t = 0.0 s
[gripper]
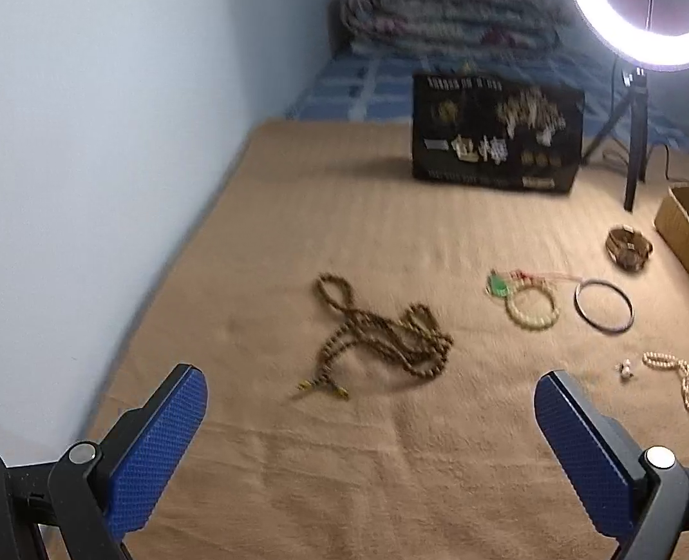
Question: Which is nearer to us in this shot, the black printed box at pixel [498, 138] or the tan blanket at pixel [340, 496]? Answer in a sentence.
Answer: Between the tan blanket at pixel [340, 496] and the black printed box at pixel [498, 138], the nearer to the camera turns out to be the tan blanket.

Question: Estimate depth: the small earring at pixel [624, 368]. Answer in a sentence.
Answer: In this image, the depth of the small earring at pixel [624, 368] is roughly 0.287m.

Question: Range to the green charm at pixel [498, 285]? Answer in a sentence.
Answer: The camera sees the green charm at pixel [498, 285] at a depth of 0.379m.

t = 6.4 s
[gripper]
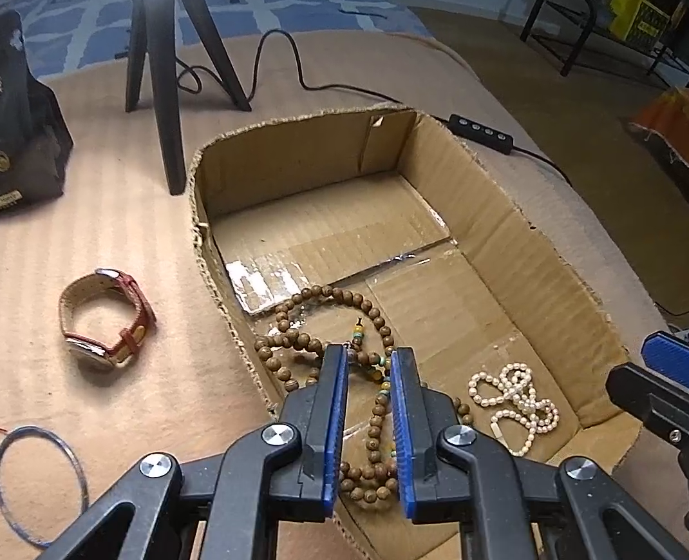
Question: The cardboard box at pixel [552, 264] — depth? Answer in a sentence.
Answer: The cardboard box at pixel [552, 264] has a depth from the camera of 0.215m.

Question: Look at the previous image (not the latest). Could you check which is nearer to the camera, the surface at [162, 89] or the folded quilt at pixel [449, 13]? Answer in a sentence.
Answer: Of the folded quilt at pixel [449, 13] and the surface at [162, 89], the one nearer the lens is the surface at [162, 89].

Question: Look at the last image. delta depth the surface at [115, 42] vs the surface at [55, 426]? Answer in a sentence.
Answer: Relative to the camera, the surface at [115, 42] is deeper than the surface at [55, 426] by 0.240m.

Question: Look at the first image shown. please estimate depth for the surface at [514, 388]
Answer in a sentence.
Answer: The z-distance from the camera to the surface at [514, 388] is 0.299m.

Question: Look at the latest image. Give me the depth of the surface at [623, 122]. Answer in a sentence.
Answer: The surface at [623, 122] is at a depth of 1.260m.

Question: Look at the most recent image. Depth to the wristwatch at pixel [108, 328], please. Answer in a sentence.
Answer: The camera sees the wristwatch at pixel [108, 328] at a depth of 0.209m.

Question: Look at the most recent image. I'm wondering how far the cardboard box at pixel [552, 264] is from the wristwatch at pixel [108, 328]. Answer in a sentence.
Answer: The segment joining the wristwatch at pixel [108, 328] and the cardboard box at pixel [552, 264] has a length of 0.271m.

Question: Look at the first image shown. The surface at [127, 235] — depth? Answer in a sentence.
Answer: Along the camera's viewing axis, the surface at [127, 235] is 0.381m out.

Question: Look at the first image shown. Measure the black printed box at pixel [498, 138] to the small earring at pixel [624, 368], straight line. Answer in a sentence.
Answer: As the crow flies, the black printed box at pixel [498, 138] to the small earring at pixel [624, 368] is 0.331m.

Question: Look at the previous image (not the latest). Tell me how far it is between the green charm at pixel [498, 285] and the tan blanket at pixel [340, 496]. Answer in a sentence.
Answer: As the crow flies, the green charm at pixel [498, 285] to the tan blanket at pixel [340, 496] is 0.251m.

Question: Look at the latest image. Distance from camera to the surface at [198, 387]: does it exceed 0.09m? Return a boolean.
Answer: true

